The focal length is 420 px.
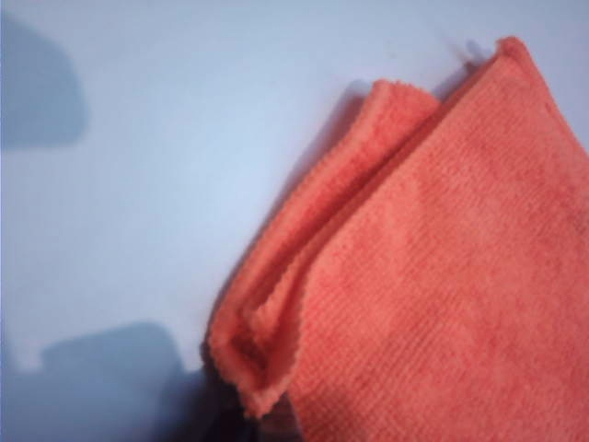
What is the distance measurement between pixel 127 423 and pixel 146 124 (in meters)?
0.07

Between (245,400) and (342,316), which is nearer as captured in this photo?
(245,400)

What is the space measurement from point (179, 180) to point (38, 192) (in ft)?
0.10

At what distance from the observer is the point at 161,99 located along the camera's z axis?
10.6cm

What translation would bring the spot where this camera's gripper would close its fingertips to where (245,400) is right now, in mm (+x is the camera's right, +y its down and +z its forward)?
(-2, -2, -9)

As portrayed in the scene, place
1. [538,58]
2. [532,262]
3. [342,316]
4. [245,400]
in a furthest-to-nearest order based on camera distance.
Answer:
[538,58] → [532,262] → [342,316] → [245,400]

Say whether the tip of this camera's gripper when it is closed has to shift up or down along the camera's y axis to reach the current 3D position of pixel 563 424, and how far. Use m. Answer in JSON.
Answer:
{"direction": "down", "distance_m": 0.030}

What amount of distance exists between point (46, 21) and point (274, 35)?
0.191 ft

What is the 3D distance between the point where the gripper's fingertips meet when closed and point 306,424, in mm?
16

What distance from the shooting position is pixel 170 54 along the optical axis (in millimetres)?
108

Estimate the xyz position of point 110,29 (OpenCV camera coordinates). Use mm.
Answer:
(-46, -47, 102)

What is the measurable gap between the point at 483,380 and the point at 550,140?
3.52 inches

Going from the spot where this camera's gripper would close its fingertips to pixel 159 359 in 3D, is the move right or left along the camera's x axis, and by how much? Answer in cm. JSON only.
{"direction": "left", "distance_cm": 2.4}

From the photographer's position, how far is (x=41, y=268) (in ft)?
0.29

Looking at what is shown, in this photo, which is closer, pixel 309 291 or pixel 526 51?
pixel 309 291

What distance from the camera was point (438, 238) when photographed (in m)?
0.13

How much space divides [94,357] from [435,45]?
14.8cm

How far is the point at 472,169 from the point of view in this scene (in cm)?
13.5

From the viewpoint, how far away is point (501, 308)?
0.441 ft

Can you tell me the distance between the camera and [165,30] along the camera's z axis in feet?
0.35

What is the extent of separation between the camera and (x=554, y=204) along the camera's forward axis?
0.497 feet

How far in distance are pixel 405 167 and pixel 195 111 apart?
2.38 inches

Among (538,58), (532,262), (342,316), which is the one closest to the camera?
(342,316)

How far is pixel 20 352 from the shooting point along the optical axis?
86mm

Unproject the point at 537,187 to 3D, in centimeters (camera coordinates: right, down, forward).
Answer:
(8.3, -1.2, 14.8)

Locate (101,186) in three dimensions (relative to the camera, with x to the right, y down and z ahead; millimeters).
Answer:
(-46, -8, 97)
